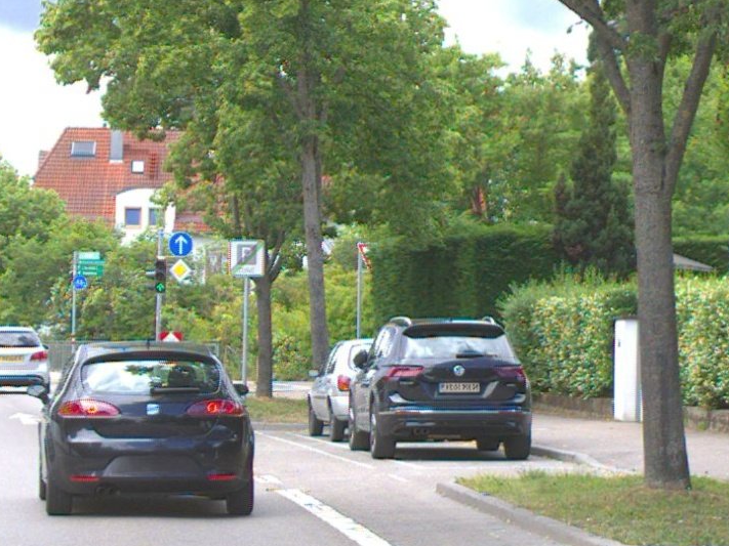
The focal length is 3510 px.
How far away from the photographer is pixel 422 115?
53862mm

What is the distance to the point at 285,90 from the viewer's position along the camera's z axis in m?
50.9

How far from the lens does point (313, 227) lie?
61983 millimetres

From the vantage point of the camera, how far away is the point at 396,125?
54.3 meters

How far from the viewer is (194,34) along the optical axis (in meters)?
51.2

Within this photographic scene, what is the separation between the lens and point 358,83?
5200cm

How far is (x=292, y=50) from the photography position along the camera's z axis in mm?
51394

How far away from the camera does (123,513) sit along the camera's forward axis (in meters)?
28.6
